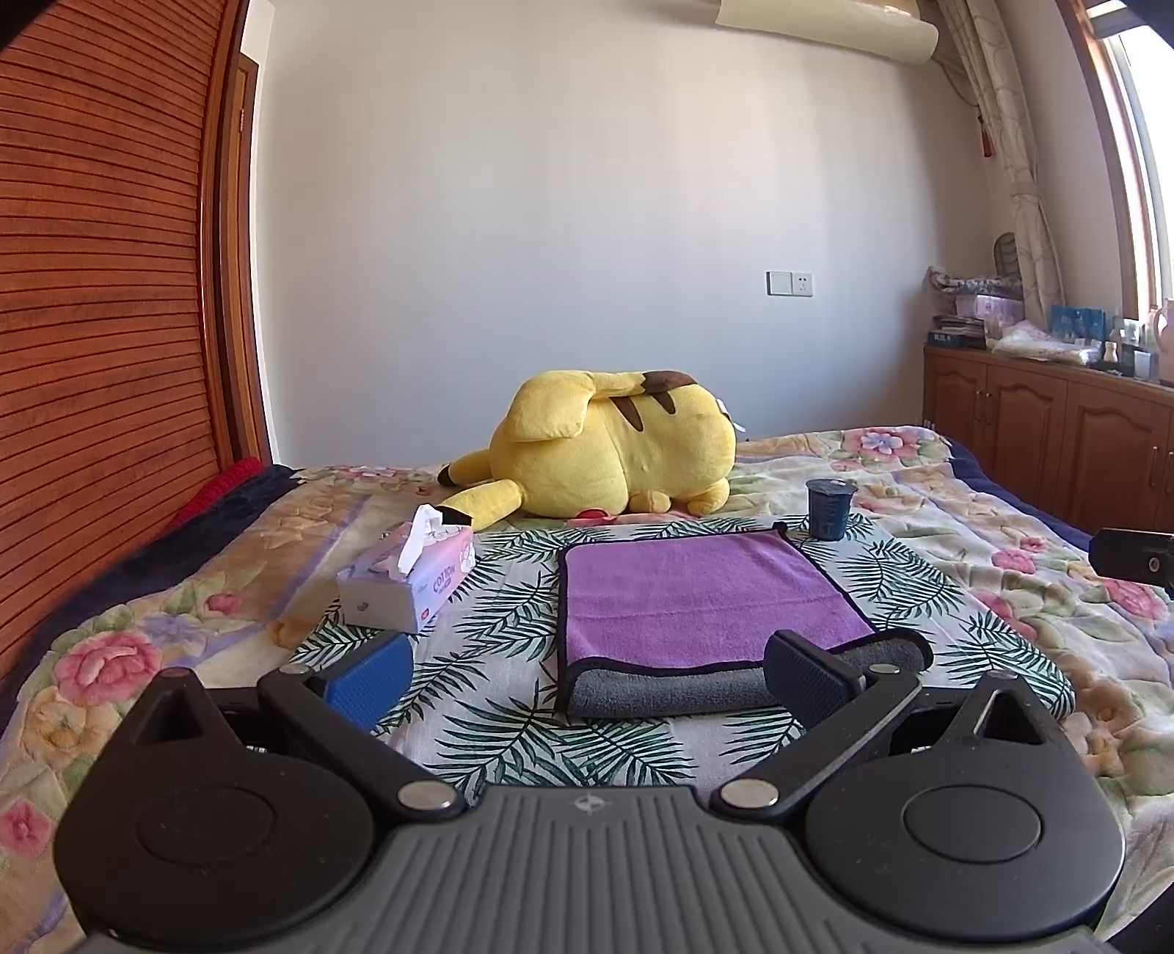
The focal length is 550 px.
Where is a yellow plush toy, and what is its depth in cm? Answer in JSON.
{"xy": [642, 442], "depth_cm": 83.2}
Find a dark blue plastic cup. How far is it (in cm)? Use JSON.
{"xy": [829, 494], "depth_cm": 64.0}
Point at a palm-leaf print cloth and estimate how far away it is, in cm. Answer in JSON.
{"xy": [475, 717], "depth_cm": 37.3}
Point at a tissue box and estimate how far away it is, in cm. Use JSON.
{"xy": [389, 597], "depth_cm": 48.0}
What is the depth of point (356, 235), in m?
1.613
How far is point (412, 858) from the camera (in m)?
0.048
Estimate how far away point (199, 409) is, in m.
0.776
